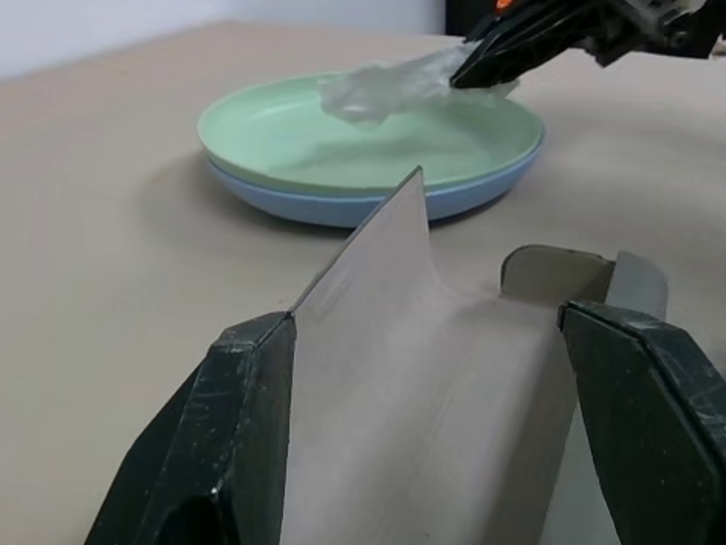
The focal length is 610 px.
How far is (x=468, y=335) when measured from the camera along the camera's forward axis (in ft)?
0.762

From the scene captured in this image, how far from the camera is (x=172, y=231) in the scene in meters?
0.307

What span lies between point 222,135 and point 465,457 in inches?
9.67

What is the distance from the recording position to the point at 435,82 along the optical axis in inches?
12.37

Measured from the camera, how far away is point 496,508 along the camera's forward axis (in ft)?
0.556

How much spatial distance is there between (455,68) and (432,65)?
1.3 cm

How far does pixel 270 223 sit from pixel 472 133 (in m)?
0.146

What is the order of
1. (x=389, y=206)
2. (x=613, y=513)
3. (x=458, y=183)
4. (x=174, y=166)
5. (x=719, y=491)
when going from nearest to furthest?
(x=719, y=491), (x=613, y=513), (x=389, y=206), (x=458, y=183), (x=174, y=166)

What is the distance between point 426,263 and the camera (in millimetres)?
239

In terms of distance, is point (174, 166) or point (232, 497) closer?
point (232, 497)

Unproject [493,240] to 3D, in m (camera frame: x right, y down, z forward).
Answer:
(0.060, -0.015, 0.283)

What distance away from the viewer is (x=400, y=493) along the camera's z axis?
175mm

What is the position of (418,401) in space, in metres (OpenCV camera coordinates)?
(0.019, 0.043, 0.205)

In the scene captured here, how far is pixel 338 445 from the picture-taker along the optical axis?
0.185 m

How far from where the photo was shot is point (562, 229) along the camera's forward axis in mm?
291

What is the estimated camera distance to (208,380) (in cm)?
7.4

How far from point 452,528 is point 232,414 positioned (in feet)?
0.383

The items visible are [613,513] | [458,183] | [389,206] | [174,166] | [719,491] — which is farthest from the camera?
[174,166]

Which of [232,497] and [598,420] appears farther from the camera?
[598,420]

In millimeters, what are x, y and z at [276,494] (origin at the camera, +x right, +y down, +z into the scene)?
(-11, 29, 80)

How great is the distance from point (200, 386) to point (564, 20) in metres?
0.271

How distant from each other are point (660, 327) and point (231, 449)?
0.186 feet
